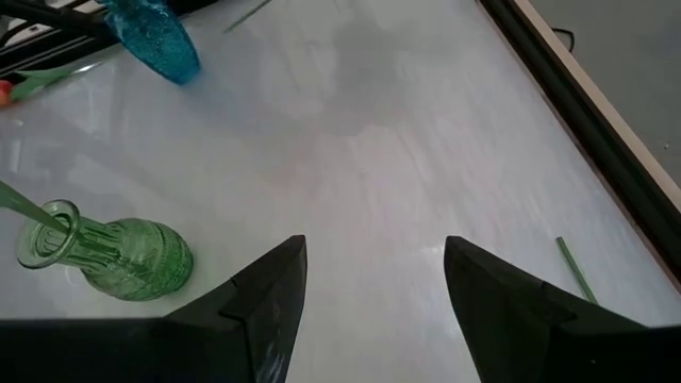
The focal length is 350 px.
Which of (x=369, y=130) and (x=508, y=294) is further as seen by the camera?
(x=369, y=130)

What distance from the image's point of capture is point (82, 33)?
0.515m

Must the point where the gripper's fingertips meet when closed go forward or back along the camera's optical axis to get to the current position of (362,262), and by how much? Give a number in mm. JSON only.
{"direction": "forward", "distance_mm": 210}

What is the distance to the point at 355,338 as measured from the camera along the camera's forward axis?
0.965 ft

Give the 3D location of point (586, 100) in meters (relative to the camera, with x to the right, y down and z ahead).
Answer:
(0.225, -0.089, 0.319)

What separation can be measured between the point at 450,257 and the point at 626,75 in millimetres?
1550

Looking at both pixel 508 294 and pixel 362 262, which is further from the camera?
pixel 362 262

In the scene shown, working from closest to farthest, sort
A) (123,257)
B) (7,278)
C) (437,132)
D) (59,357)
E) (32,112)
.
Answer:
(59,357) → (123,257) → (437,132) → (7,278) → (32,112)

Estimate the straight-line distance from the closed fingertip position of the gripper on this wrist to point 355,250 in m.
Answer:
0.219

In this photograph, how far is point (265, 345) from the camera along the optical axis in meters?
0.069

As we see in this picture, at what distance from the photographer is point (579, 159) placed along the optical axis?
0.312 metres

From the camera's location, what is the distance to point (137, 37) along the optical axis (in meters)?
0.404

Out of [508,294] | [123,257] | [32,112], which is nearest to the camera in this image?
[508,294]

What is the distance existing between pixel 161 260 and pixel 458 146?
296 mm

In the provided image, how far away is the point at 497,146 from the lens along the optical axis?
13.24 inches

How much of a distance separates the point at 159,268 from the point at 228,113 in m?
0.214

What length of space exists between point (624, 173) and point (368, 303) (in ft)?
0.800

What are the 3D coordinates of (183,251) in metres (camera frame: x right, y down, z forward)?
(-0.155, 0.054, 0.329)

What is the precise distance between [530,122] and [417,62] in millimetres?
142

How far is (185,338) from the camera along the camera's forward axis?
0.041m

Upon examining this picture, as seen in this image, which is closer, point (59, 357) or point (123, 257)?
point (59, 357)

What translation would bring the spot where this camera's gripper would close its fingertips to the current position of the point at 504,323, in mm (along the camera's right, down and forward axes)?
(23, 9, -36)

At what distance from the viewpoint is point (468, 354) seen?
0.271 metres

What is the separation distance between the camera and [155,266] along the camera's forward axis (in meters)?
0.295

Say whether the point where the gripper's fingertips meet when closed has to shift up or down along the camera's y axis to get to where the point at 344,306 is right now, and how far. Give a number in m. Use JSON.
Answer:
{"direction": "down", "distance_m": 0.081}

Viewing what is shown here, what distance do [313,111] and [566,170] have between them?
266 mm

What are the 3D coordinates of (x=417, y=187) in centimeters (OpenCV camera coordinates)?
(7.0, -0.8, 33.7)
